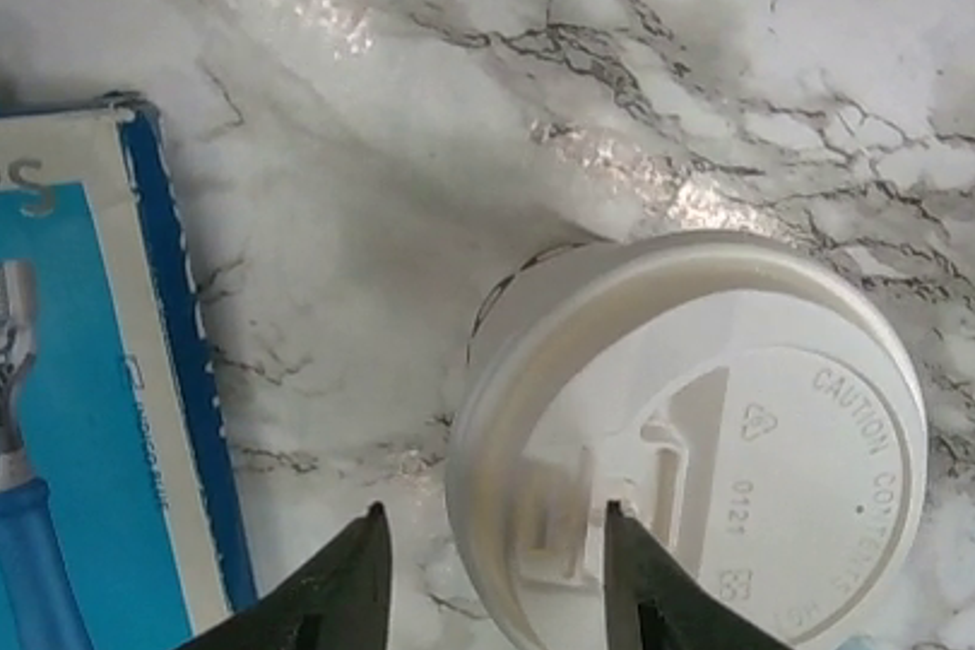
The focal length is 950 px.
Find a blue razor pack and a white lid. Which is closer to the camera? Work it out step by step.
Blue razor pack: pixel (1, 526), depth ≈ 23.3 cm
White lid: pixel (749, 417), depth ≈ 16.1 cm
Depths: 16.1 < 23.3
Closer to the camera: white lid
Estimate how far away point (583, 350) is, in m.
0.149
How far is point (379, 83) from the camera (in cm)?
24.4
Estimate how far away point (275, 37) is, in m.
0.237
